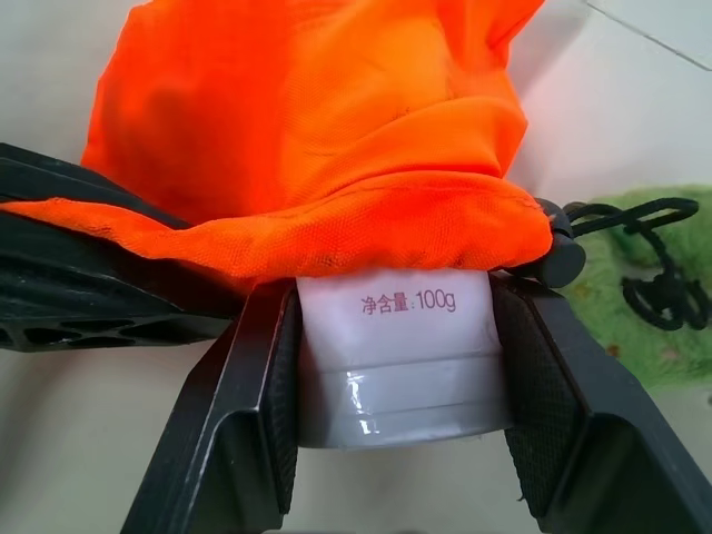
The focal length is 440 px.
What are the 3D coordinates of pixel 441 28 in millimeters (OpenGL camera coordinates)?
(22, 58, -106)

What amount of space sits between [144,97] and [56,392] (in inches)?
3.12

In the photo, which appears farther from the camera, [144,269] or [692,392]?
[692,392]

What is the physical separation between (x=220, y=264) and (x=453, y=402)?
0.145 ft

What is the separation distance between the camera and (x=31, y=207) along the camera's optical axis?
7.5 cm

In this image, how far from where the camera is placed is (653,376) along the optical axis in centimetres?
11.6

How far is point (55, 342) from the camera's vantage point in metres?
0.09

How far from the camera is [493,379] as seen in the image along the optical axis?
0.08 metres

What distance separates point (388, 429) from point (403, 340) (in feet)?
0.05

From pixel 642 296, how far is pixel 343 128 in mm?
94

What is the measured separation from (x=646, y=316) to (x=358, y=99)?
9.5 cm

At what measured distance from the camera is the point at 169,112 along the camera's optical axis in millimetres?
113

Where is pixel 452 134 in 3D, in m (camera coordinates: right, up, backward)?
(0.020, 0.026, -0.086)

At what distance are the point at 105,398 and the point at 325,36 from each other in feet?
0.34

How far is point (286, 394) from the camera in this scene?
7.1 centimetres

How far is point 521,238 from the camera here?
0.08 meters

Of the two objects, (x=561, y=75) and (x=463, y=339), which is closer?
(x=463, y=339)

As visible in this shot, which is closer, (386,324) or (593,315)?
(386,324)

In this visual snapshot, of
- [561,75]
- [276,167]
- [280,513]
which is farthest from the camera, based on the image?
[561,75]

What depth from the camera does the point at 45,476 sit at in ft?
0.34

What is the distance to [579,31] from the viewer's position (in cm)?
18.5

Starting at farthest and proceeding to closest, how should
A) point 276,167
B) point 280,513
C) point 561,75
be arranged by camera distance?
1. point 561,75
2. point 276,167
3. point 280,513

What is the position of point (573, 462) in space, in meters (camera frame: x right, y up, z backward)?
(0.031, -0.027, -0.061)
